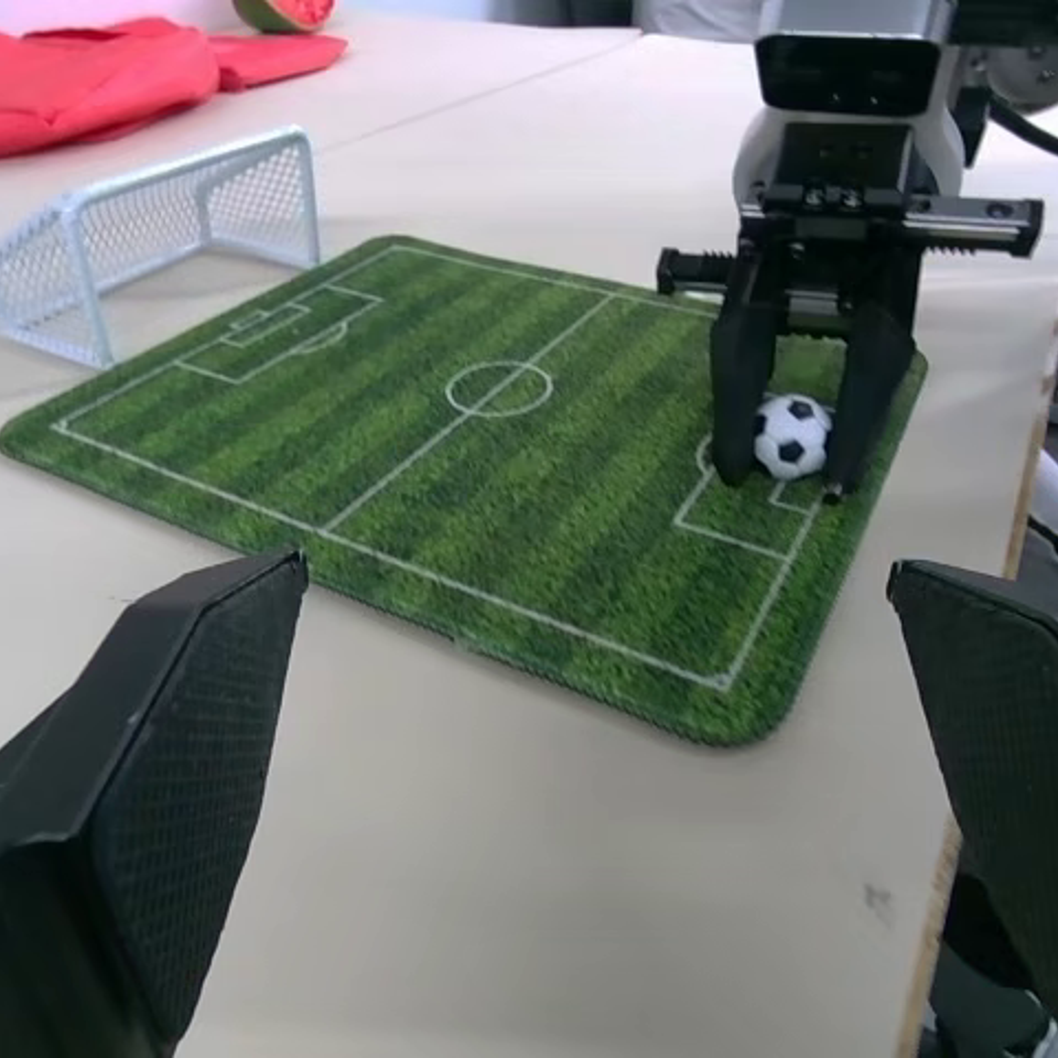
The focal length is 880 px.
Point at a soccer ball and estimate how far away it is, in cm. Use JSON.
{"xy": [794, 424], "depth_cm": 22.0}
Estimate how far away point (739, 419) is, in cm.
22.4
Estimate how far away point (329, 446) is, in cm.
24.1
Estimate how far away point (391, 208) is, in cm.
41.5
